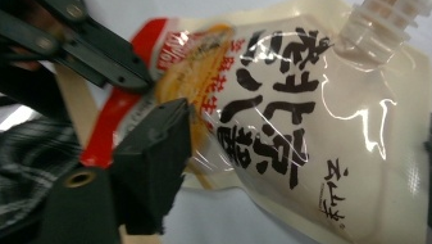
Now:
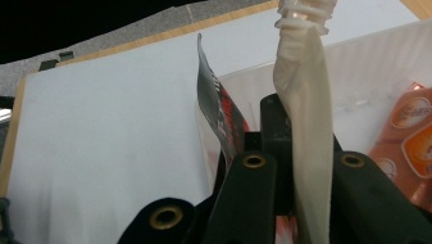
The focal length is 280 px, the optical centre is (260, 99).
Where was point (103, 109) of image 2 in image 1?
out of view
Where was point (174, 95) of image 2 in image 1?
out of view
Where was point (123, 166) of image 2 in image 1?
out of view
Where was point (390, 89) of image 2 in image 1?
out of view
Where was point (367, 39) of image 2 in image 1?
out of view
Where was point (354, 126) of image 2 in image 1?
out of view
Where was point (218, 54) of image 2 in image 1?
out of view
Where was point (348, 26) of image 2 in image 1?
out of view
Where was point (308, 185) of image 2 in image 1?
moved
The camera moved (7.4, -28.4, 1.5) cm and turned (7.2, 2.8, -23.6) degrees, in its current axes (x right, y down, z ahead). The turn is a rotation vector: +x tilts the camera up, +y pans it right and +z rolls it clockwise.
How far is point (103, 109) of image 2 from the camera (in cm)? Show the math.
Same point in image 1: out of view, so can't triangulate
Depth by eye ≈ 31.7 cm
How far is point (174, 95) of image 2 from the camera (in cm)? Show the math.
Same point in image 1: out of view, so can't triangulate
Depth by eye ≈ 31.9 cm
